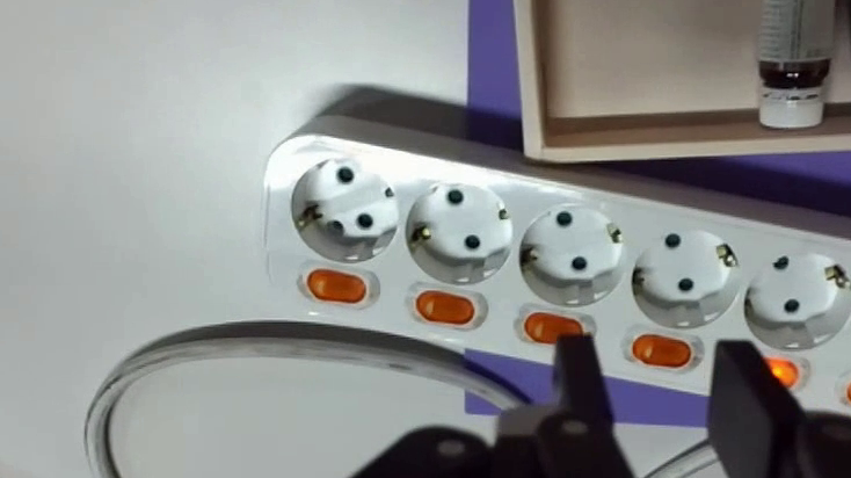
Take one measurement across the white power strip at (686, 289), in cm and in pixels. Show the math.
Real size ~ 7.6 cm
Opposite edges: (667, 387), (706, 191)
Size in pixels = sqrt((706 - 667)**2 + (387 - 191)**2) = 200 px
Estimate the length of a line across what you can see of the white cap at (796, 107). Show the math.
Real size ~ 2.2 cm
Opposite edges: (759, 107), (823, 107)
Size in pixels = 823 - 759 = 64 px
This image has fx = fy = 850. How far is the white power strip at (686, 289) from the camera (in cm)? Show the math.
Distance from the camera = focal length * real size / size in pixels = 850 * 7.6 / 200 = 32.3 cm
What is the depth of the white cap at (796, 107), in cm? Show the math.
Distance from the camera = focal length * real size / size in pixels = 850 * 2.2 / 64 = 29.2 cm
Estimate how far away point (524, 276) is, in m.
0.315
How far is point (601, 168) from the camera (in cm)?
31.9
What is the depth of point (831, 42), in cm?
29.2
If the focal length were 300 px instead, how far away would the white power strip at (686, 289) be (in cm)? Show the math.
Distance from the camera = focal length * real size / size in pixels = 300 * 7.6 / 200 = 11.4 cm
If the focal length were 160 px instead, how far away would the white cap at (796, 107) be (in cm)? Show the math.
Distance from the camera = focal length * real size / size in pixels = 160 * 2.2 / 64 = 5.5 cm
